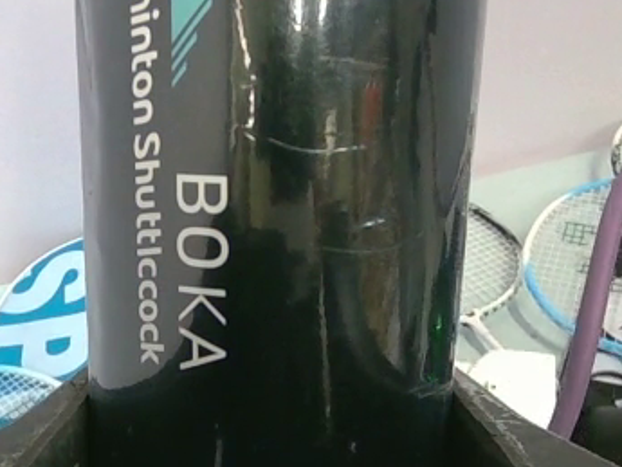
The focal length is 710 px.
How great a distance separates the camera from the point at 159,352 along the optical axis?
0.099m

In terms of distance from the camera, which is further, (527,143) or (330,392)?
(527,143)

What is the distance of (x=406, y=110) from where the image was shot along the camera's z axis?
3.75 inches

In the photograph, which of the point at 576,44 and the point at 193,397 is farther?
the point at 576,44

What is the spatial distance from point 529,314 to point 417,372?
1.659ft

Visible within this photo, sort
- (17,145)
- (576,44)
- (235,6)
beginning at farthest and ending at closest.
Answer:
1. (576,44)
2. (17,145)
3. (235,6)

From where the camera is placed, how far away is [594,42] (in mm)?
734

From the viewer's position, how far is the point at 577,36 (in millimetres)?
728

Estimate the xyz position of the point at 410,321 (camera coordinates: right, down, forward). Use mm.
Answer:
(14, 13, 101)

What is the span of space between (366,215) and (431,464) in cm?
4.4

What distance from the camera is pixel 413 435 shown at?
105mm

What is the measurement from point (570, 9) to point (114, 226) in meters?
0.704

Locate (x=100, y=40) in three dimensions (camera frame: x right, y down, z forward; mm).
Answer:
(-29, -26, 99)

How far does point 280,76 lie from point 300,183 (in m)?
0.013

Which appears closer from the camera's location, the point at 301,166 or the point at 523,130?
the point at 301,166

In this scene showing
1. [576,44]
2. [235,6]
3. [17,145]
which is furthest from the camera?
[576,44]

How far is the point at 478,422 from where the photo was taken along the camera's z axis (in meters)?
0.110

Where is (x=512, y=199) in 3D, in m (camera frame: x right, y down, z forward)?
(0.204, -0.033, 0.727)

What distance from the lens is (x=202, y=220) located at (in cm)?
9.3

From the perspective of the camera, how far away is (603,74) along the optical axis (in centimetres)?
75.6

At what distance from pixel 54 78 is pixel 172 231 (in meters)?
0.602

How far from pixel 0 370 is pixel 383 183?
0.573m

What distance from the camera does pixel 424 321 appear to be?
0.103 meters
